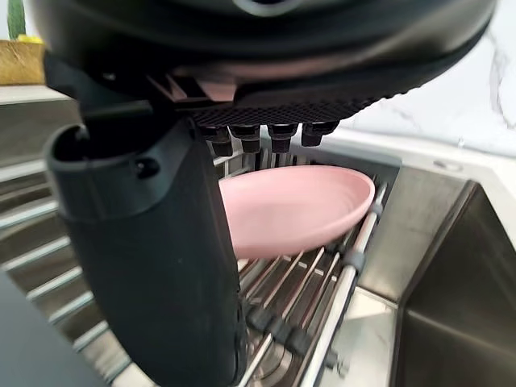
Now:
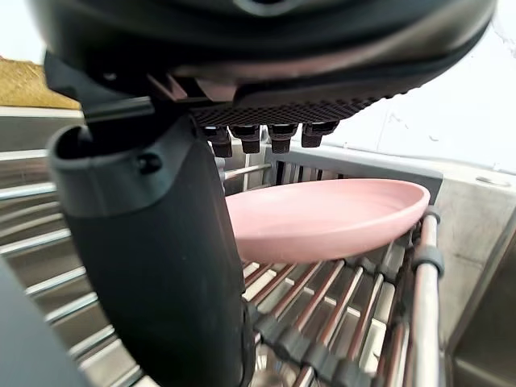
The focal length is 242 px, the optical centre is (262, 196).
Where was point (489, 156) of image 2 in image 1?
[456, 131]
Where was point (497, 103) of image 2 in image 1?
[467, 79]
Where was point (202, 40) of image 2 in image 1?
on the gripper
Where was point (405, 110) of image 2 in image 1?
hidden
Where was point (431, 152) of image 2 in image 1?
[404, 128]
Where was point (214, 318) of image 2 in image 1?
on the gripper
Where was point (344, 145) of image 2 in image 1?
hidden
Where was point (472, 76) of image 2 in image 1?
hidden
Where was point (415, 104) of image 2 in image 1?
hidden
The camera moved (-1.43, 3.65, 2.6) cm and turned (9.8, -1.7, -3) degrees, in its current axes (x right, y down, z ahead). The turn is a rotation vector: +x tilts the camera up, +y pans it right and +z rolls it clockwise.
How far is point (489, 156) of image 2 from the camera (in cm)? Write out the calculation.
Match in image 1: (456, 131)
Lens distortion: small
Corrected for the turn = (456, 131) rotated by (-9.8, 1.7, 3) degrees = (465, 183)
Shift in y = 183 - 156 = 27 px
Pixels from centre = 183 - 196 = -13 px
Depth = (focal length * move down - pixels from centre * move ahead) / shift = (242 * 3.65 - (-13) * 2.6) / 27 = (883.3 - (-33.8)) / 27 = 917.1 / 27 = 34.0 cm
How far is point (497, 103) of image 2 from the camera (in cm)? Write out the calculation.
Match in image 1: (467, 79)
Lens distortion: small
Corrected for the turn = (467, 79) rotated by (-9.8, 1.7, 3) degrees = (471, 135)
Shift in y = 135 - 103 = 32 px
Pixels from centre = 135 - 196 = -61 px
Depth = (focal length * move down - pixels from centre * move ahead) / shift = (242 * 3.65 - (-61) * 2.6) / 32 = (883.3 - (-158.6)) / 32 = 1041.9 / 32 = 32.6 cm
